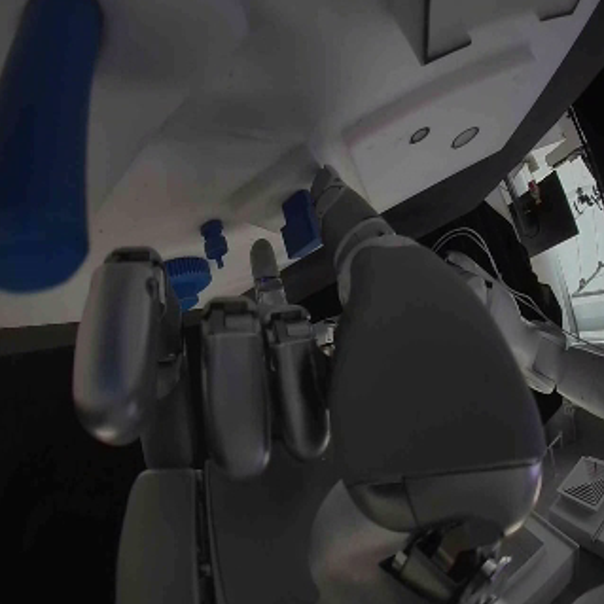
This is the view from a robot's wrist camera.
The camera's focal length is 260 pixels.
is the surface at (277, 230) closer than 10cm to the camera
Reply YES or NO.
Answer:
NO
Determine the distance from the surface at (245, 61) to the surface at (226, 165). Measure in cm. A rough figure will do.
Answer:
4cm
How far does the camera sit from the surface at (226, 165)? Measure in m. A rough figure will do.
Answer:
0.10m
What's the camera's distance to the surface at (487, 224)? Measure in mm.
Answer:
1105mm
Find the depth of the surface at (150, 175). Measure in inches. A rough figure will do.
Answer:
3in
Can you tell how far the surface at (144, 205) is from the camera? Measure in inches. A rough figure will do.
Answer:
4in
